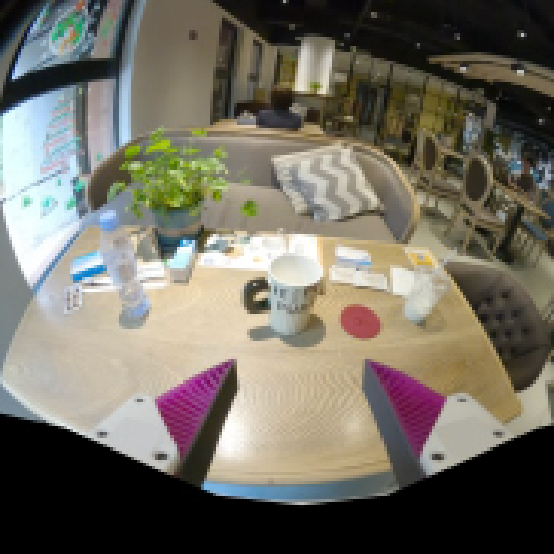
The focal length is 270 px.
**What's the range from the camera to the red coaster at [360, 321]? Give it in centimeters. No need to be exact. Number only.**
53

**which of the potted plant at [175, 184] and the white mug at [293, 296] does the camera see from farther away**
potted plant

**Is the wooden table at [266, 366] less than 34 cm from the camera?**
No.

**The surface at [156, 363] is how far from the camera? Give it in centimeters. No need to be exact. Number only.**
41

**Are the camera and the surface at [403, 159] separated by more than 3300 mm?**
Yes.

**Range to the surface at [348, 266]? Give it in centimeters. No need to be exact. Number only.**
66

